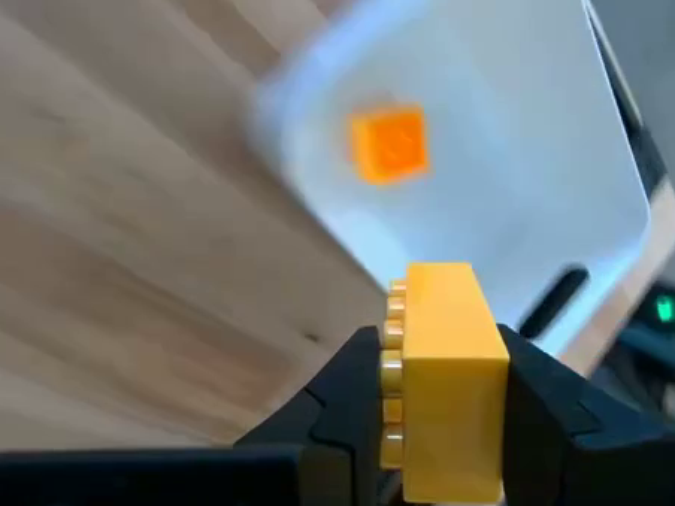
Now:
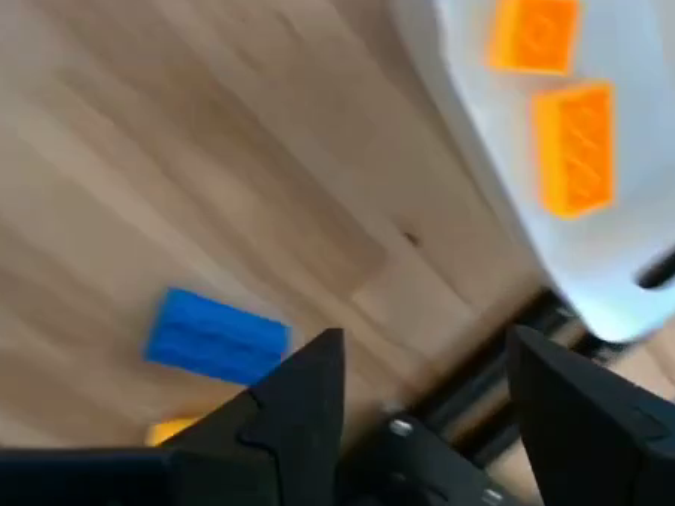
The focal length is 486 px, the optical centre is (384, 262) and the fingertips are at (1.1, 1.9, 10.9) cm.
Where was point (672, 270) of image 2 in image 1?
[545, 320]
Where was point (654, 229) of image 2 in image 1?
[518, 282]
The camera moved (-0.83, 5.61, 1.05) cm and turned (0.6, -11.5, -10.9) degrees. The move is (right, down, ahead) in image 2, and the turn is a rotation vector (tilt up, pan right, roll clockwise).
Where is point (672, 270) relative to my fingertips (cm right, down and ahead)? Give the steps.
In image 1: (545, 320)
Lens distortion: small
Without the rotation = (545, 320) rotated by (-0.6, 11.5, 10.9) degrees = (646, 373)
Parallax in y = 373 − 270 = 103 px
Pixels from centre = 373 − 262 = 111 px
Depth = (focal length × move down − pixels from centre × move ahead) ÷ parallax = (486 × 5.61 − 111 × 1.05) ÷ 103 = (2726.46 − 116.55) ÷ 103 = 2609.91 ÷ 103 = 25.3 cm
Right of the camera ≈ 15.2 cm
Down from the camera ≈ 0.5 cm
Offset = (right, down, depth) − fingertips = (15.2, 0.5, 25.3) − (1.1, 1.9, 10.9) = (14.1, -1.4, 14.4) cm
Between the fingers? no
